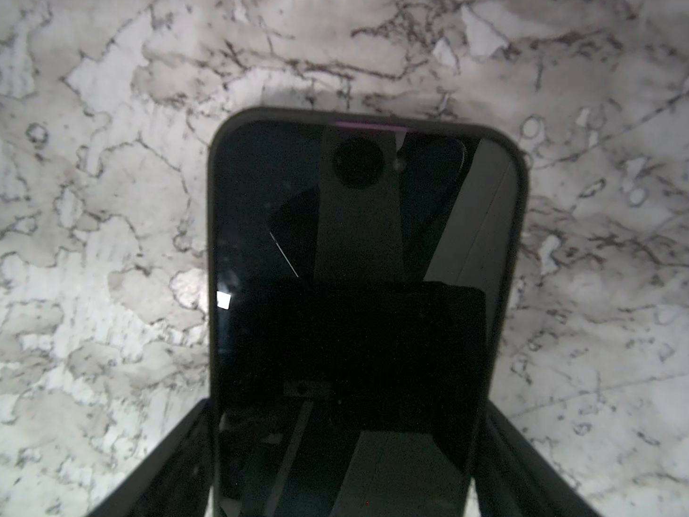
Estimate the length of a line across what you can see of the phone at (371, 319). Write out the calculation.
Physical size ≈ 7.7 cm
Edges: (209, 319), (501, 319)
Size in the image = 501 - 209 = 292 px
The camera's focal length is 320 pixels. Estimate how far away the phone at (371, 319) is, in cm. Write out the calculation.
Distance from the camera = focal length · physical size / size in the image = 320 · 7.7 / 292 = 8.4 cm
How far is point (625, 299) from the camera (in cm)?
9.0
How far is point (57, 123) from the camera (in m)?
0.080
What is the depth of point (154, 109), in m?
0.079
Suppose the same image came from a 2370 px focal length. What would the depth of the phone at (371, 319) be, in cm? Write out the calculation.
Distance from the camera = focal length · physical size / size in the image = 2370 · 7.7 / 292 = 62.5 cm
